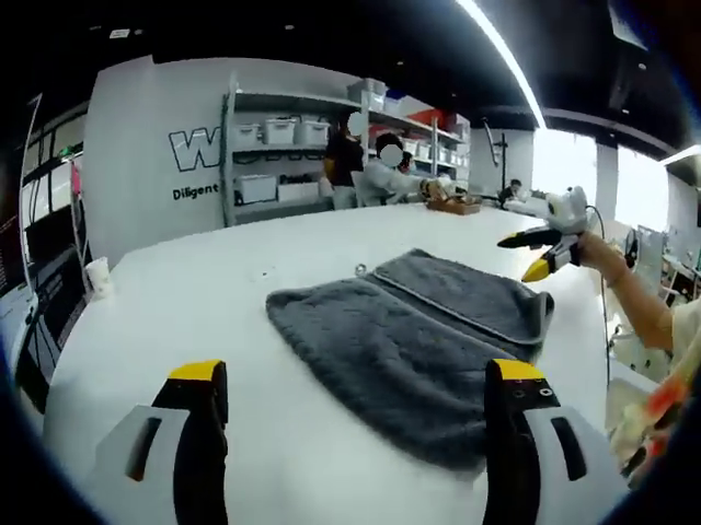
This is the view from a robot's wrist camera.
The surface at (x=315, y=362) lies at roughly 22.0 cm from the camera.
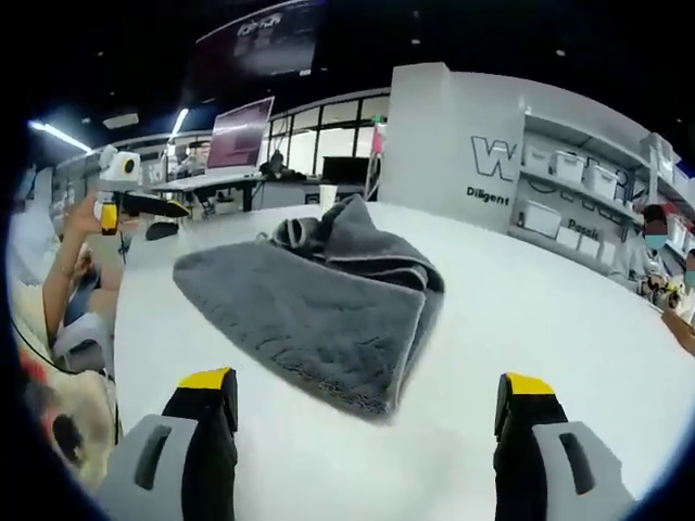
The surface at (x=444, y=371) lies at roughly 17.6 cm from the camera.
